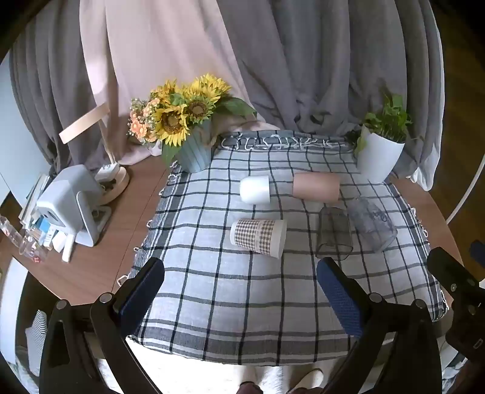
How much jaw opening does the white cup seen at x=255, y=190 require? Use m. 0.066 meters.
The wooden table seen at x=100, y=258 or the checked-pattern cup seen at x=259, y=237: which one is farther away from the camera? The wooden table.
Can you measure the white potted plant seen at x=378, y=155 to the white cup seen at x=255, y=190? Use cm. 36.1 centimeters.
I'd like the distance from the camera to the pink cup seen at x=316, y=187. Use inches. 15.3 inches.
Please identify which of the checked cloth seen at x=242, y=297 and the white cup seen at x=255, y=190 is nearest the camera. The checked cloth.
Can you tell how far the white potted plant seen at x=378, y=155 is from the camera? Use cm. 39.2 centimeters.
